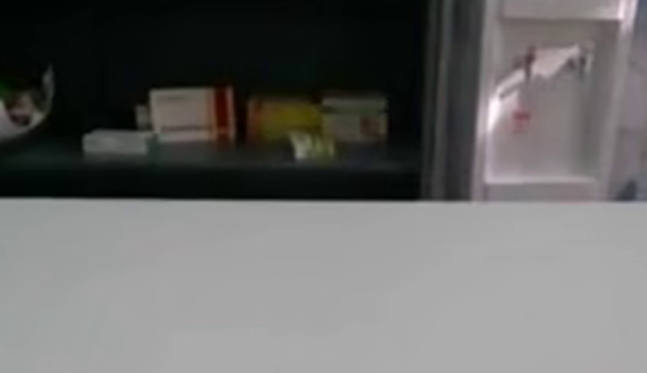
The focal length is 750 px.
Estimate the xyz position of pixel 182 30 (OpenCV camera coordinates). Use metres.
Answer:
(-0.300, -0.334, 1.727)

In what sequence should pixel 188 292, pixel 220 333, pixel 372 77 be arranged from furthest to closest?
pixel 372 77
pixel 188 292
pixel 220 333

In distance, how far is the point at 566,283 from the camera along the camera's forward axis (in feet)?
1.34

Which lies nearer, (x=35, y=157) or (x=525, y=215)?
(x=525, y=215)

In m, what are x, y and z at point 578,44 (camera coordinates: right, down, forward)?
(0.480, -0.266, 1.389)

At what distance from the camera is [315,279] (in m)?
0.42

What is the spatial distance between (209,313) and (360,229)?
129mm

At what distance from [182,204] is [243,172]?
3.396 feet

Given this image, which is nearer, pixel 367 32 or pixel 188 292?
pixel 188 292

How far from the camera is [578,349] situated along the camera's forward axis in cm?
34.9

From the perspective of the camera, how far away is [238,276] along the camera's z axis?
42.7 centimetres

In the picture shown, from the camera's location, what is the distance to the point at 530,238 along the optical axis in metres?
0.46

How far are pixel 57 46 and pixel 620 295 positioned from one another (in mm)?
1576

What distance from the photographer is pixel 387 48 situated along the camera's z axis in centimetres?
172.5

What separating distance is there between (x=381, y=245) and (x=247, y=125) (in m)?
1.30

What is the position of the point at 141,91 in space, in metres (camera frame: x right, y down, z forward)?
(-0.401, -0.207, 1.775)

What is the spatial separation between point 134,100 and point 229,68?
23.0cm

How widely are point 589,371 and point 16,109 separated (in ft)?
5.17

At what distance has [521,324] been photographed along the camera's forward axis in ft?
1.21

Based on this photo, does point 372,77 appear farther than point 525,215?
Yes

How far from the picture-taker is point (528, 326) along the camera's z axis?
370 mm

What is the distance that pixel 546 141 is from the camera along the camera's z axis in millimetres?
1471

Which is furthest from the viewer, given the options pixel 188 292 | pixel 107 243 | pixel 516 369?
pixel 107 243
